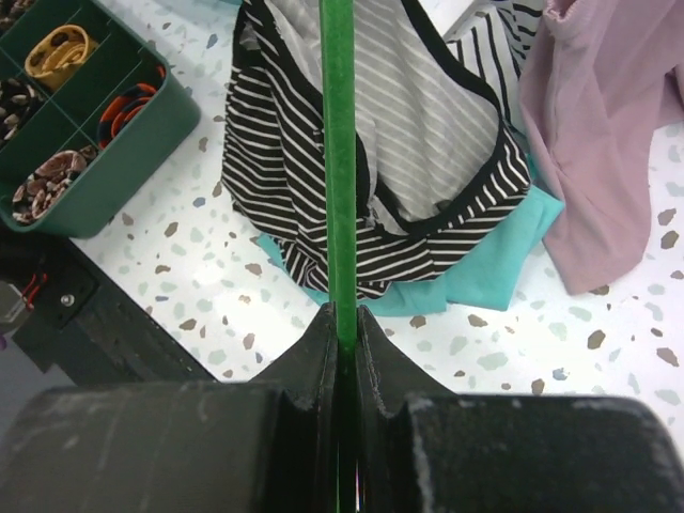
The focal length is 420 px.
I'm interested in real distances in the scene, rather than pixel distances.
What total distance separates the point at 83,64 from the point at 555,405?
583 mm

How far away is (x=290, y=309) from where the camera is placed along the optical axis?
1.466 ft

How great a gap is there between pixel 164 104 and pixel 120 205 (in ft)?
0.458

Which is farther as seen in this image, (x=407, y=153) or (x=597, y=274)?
(x=597, y=274)

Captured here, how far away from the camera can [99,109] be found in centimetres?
45.6

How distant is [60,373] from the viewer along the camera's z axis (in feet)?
1.553

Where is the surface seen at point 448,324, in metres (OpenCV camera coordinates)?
(0.097, 0.061, 0.417)

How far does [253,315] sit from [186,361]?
89 millimetres

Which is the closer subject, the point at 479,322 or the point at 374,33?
the point at 374,33

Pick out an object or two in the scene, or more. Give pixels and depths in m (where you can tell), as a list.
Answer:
- teal cloth (486, 276): 0.393 m
- hanger (338, 161)

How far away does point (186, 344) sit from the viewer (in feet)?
1.508

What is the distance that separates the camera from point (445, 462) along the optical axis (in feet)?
0.098

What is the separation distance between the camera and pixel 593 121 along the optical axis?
0.376m

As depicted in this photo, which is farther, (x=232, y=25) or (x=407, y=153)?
(x=232, y=25)

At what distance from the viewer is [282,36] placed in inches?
11.05

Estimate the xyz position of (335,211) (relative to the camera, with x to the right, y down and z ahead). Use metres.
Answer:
(-0.004, -0.012, 0.096)

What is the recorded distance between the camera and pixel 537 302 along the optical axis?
406mm

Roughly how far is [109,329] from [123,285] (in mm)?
52
